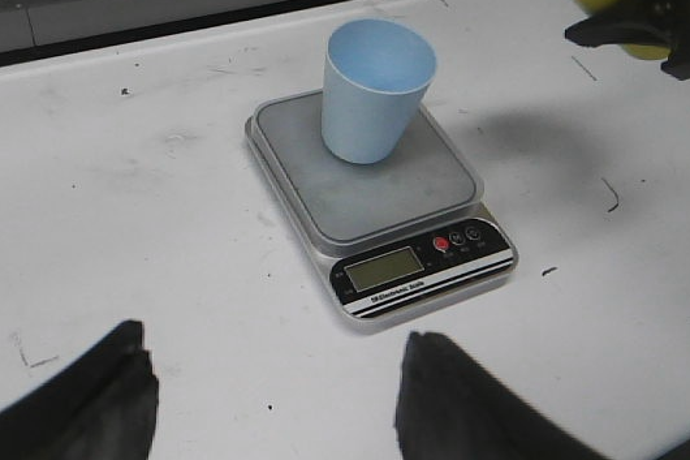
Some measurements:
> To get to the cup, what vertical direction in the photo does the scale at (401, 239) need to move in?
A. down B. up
B. up
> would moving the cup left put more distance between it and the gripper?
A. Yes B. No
B. No
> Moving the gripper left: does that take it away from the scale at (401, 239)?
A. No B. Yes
B. Yes
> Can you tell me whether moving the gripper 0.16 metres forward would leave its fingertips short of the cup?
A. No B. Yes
B. Yes
